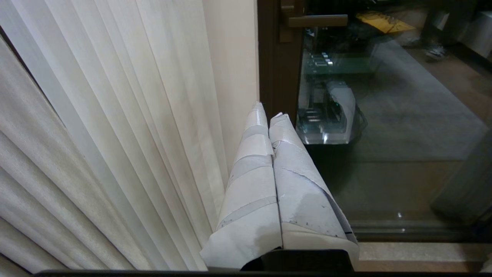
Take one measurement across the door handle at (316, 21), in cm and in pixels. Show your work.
True size ≈ 13.9 cm
Edge pixels: (281, 21), (347, 21)
Size in the image = 347 − 281 = 66 px
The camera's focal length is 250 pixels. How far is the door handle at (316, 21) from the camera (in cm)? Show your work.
Depth = focal length × true size / size in the image = 250 × 13.9 / 66 = 52.7 cm
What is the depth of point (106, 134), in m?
0.440
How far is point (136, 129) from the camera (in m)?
0.435
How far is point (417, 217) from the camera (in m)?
1.110
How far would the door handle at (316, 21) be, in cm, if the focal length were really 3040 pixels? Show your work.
Depth = focal length × true size / size in the image = 3040 × 13.9 / 66 = 640.2 cm
